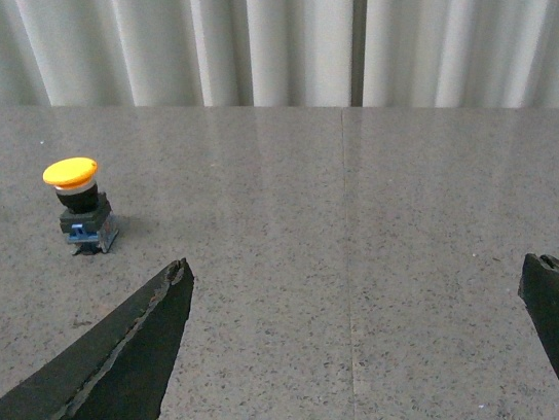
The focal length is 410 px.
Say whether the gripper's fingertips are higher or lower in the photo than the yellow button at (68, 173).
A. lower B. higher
A. lower
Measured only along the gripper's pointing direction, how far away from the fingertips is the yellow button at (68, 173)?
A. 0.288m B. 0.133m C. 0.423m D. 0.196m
D. 0.196m
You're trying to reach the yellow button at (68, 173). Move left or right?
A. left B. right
A. left
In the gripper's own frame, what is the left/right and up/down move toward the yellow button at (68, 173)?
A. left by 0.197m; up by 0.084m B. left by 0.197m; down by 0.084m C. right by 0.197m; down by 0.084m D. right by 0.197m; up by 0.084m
B. left by 0.197m; down by 0.084m
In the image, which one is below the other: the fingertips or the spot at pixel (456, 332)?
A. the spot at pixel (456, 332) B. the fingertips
A. the spot at pixel (456, 332)
